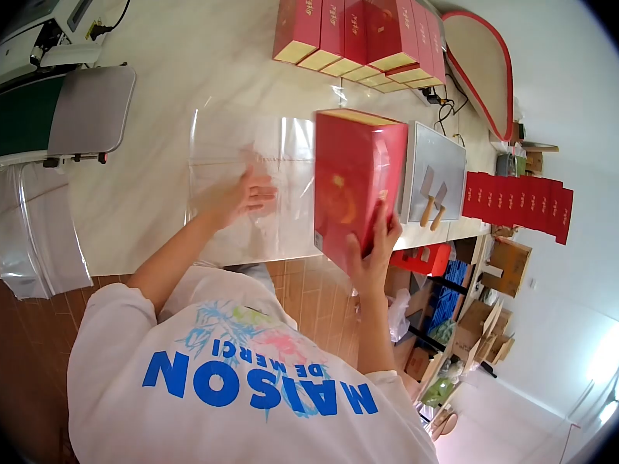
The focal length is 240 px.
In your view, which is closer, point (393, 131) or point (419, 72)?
point (393, 131)

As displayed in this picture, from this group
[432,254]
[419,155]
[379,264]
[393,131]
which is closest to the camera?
[393,131]

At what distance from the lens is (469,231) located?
125.8 cm

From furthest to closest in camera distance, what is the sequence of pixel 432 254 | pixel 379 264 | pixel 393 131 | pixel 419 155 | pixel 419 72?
pixel 432 254, pixel 419 155, pixel 419 72, pixel 379 264, pixel 393 131

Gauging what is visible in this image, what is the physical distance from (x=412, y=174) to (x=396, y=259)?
135.5cm

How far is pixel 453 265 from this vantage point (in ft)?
8.25

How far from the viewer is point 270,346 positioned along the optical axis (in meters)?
0.27

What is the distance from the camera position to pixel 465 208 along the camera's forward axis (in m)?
1.12

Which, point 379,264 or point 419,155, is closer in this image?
point 379,264

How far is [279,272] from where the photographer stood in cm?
144.1

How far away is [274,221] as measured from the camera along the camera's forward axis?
590 mm

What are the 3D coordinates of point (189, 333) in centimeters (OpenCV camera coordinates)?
(-12.6, 10.7, 21.3)

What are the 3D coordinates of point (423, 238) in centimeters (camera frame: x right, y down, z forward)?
(50.5, 2.8, 97.4)

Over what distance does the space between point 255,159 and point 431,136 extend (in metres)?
0.55

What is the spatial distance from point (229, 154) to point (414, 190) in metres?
0.52

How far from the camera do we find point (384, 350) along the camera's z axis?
1.217ft

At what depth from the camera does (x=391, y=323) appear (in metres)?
1.80

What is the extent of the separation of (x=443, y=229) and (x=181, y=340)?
1.19 meters

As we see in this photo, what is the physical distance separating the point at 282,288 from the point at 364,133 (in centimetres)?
134.7

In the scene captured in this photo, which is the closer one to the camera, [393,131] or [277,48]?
[393,131]

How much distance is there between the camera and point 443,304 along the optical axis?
2679 mm

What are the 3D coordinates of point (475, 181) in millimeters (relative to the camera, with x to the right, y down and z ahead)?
(914, -279, 1057)

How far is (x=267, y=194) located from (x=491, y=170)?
1664 mm
